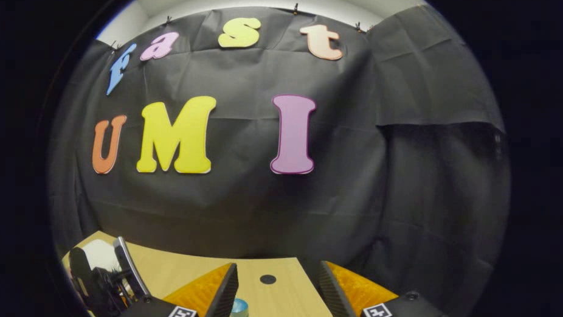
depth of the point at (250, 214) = 26.1 in.
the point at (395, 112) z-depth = 30.3 in.
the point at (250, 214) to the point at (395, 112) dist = 32.4 in.
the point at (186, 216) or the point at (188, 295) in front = The point at (188, 295).
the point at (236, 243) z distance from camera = 25.9 in.
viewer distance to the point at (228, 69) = 27.6 in.
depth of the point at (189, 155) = 24.9 in.
